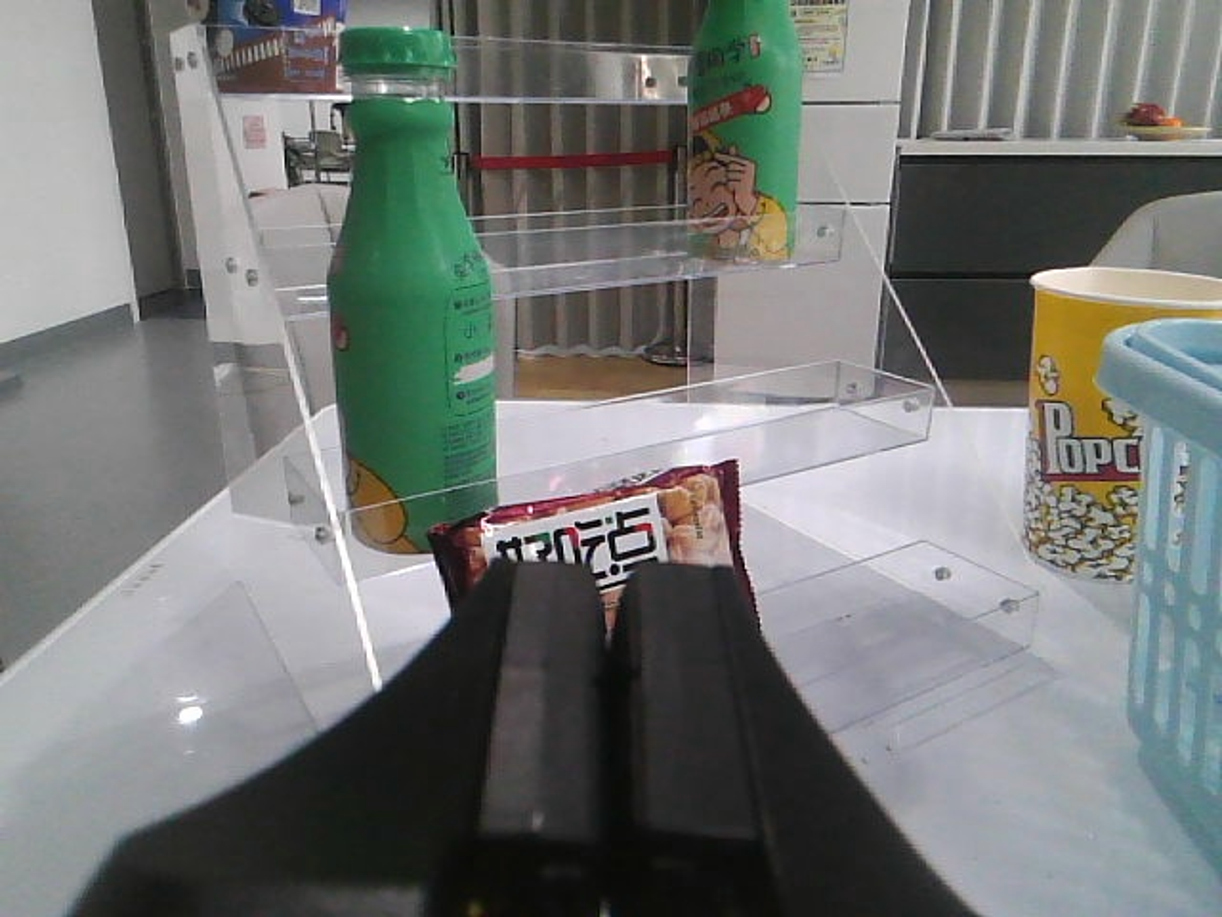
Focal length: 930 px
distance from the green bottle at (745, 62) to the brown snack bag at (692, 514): 10.0 inches
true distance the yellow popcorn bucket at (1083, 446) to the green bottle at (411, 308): 16.1 inches
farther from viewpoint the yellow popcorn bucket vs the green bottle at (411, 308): The yellow popcorn bucket
